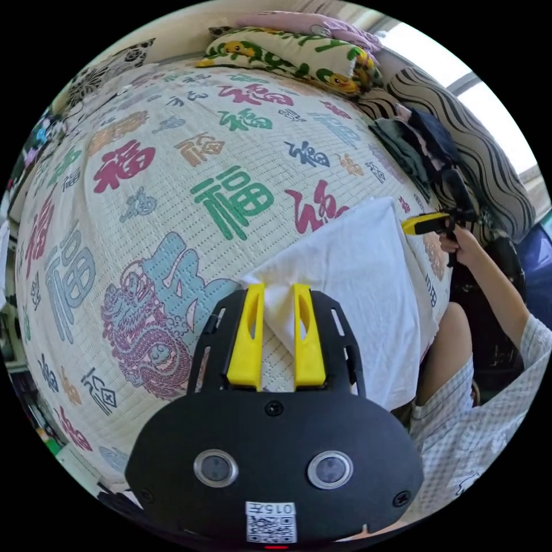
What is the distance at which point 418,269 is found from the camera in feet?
1.22

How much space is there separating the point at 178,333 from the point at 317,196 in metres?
0.35

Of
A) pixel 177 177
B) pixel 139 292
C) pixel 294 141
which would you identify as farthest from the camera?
pixel 294 141

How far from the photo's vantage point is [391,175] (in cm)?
44.0

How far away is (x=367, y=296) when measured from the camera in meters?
0.30

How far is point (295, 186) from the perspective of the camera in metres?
0.29

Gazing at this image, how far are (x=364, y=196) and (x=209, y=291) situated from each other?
41.4 cm

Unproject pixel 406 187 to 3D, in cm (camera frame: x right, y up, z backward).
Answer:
(52.3, 38.7, -46.9)

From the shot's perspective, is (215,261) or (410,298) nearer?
(215,261)

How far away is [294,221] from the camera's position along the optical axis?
275mm

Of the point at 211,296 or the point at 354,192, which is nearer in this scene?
the point at 211,296

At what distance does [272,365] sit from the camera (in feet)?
0.74

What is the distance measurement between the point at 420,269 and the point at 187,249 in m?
0.58

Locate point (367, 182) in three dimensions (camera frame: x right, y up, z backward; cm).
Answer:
(25.3, 28.1, -36.8)

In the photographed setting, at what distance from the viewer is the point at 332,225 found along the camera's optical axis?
0.28 meters

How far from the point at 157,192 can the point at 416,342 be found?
2.198 feet

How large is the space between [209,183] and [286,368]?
1.120 feet

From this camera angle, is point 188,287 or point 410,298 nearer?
point 188,287

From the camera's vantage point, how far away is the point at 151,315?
0.620 ft

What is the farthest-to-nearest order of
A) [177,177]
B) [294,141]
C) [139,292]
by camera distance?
[294,141] > [177,177] > [139,292]

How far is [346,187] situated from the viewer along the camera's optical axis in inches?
13.04

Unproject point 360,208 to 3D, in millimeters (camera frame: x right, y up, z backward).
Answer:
(187, 167, -319)

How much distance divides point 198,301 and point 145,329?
0.10m
